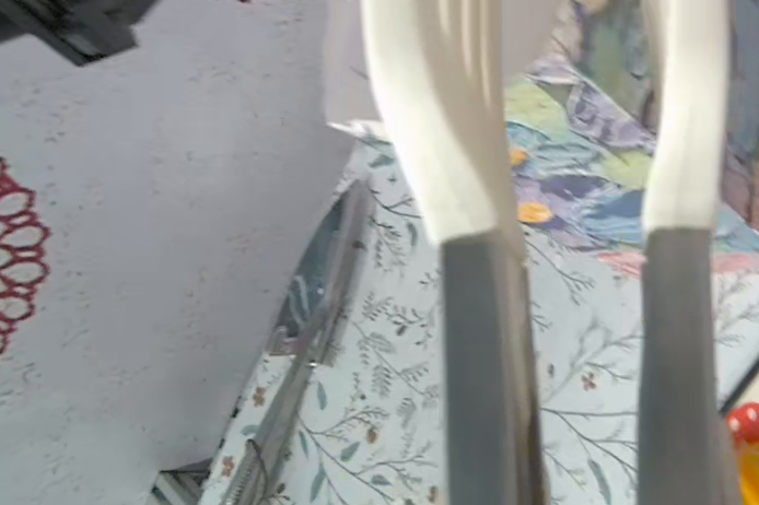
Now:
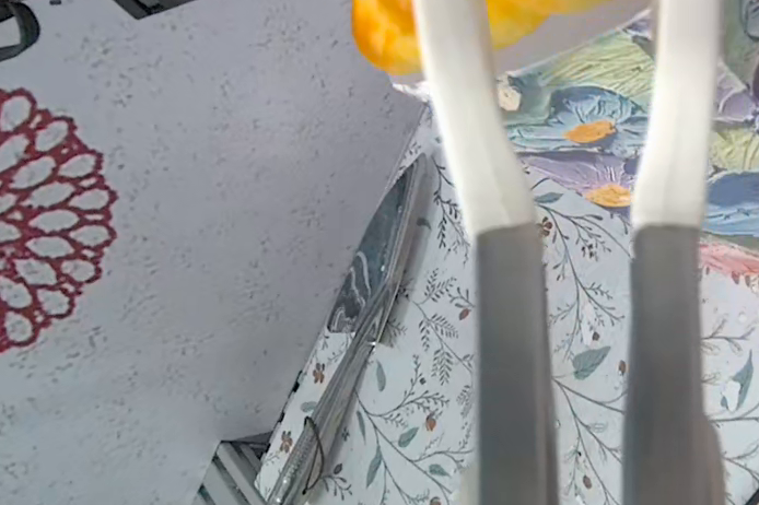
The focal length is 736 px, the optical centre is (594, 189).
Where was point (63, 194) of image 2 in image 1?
out of view
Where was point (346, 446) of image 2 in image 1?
[288, 465]
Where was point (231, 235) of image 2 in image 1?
[166, 266]
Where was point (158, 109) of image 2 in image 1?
[90, 146]
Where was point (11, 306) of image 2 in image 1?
out of view
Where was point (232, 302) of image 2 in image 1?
[169, 332]
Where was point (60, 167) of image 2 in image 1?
out of view
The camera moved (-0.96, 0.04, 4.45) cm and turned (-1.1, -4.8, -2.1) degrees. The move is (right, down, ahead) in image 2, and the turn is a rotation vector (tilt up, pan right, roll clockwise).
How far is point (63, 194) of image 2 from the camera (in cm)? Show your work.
Same point in image 1: out of view, so can't triangulate
Estimated depth ~ 56.6 cm
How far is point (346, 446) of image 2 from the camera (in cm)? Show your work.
Same point in image 1: (288, 465)
Lens distortion: small, but non-square pixels can throw off triangulation
Estimated depth ~ 61.9 cm
